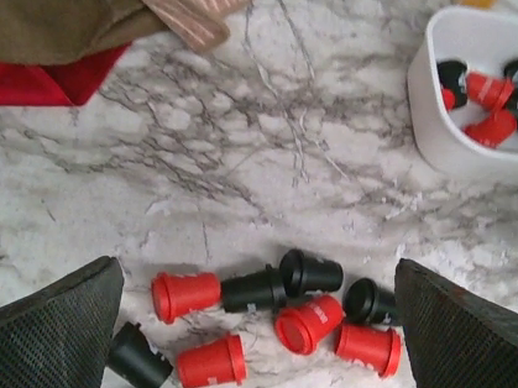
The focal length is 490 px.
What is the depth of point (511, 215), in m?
0.449
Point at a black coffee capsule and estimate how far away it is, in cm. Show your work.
Pixel: (307, 274)
Edges: (281, 273), (343, 273)
Size in pixels = 343 - 281 = 62 px
Physical size ≈ 4.8 cm
Depth = focal length × physical size / size in pixels = 490 × 4.8 / 62 = 37.9 cm
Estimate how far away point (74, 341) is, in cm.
11.2
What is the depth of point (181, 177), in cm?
39.2
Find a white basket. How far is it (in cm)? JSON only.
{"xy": [486, 40], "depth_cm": 48.1}
